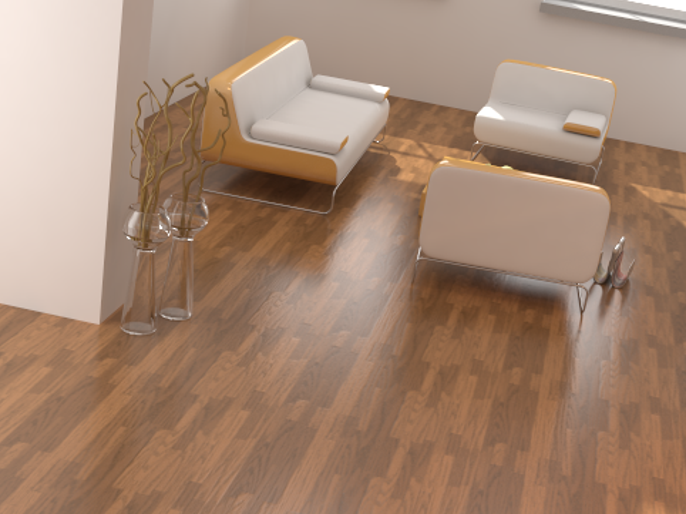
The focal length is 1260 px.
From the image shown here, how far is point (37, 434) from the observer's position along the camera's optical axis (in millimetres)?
4449

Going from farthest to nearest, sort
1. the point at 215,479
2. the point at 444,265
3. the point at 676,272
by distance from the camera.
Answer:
1. the point at 676,272
2. the point at 444,265
3. the point at 215,479

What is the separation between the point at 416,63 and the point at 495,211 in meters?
4.79

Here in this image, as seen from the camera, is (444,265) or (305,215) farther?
(305,215)

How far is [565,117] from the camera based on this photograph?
9346 millimetres

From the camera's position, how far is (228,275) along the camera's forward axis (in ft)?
20.4

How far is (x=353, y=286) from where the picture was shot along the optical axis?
6.32 meters

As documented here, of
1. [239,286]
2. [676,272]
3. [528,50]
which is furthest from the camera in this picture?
[528,50]

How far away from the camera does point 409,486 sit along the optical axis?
4.45 metres

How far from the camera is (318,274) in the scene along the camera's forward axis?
6.42 meters

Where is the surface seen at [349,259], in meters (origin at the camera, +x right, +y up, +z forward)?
(0.04, -0.02, 6.70)

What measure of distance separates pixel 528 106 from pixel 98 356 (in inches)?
203

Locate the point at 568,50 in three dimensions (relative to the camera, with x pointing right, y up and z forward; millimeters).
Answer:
(1879, 1714, 10533)

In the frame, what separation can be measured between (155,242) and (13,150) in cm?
69

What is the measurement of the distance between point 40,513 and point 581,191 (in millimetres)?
3265

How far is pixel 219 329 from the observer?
5567mm

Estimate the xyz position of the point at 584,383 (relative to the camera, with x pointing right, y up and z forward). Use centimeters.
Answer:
(108, -56, 556)

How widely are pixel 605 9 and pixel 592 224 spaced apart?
4.89m

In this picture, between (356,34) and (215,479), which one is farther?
(356,34)

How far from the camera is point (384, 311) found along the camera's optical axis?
19.9 feet

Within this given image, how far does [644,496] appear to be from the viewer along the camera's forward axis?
4.62 metres

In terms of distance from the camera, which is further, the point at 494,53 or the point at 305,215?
the point at 494,53

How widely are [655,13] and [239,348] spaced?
6.51 m
